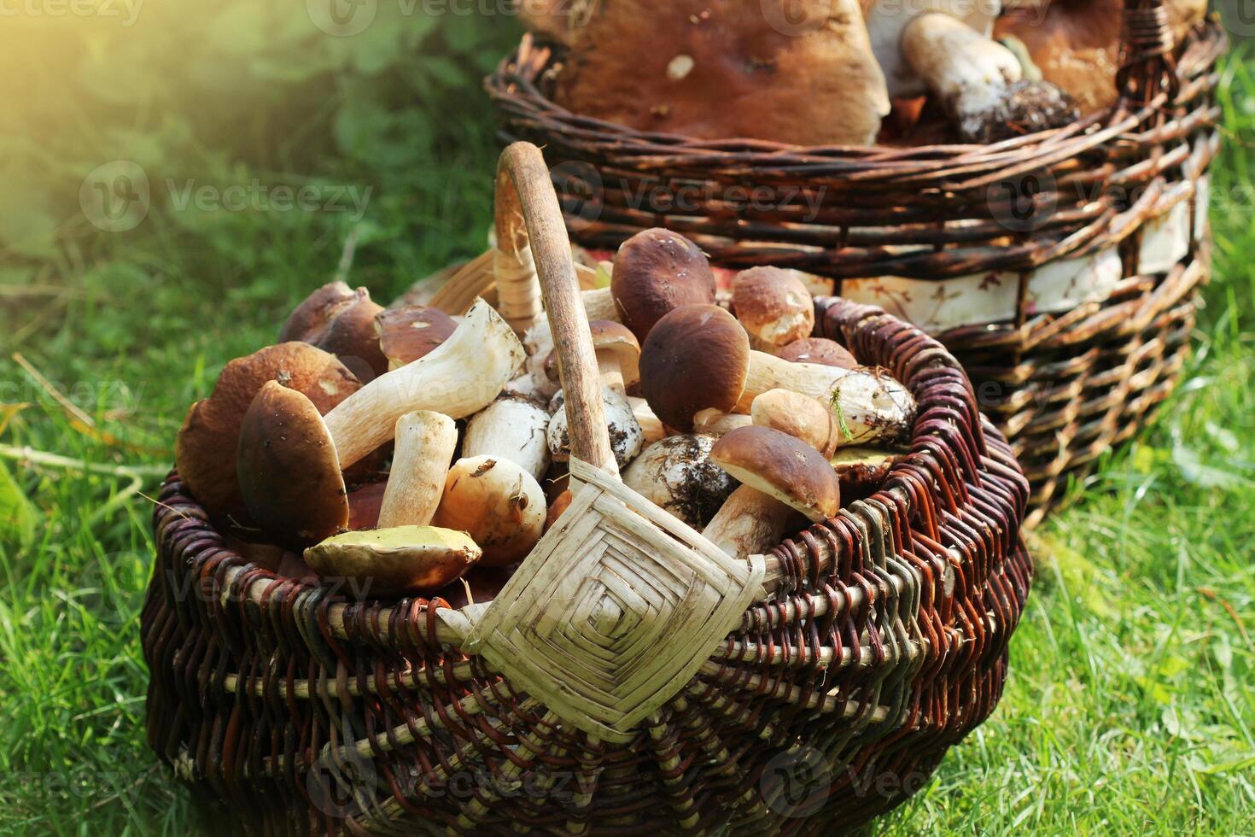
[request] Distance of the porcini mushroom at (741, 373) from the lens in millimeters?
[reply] 759 millimeters
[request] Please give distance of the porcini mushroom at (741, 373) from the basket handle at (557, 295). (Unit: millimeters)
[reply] 98 millimeters
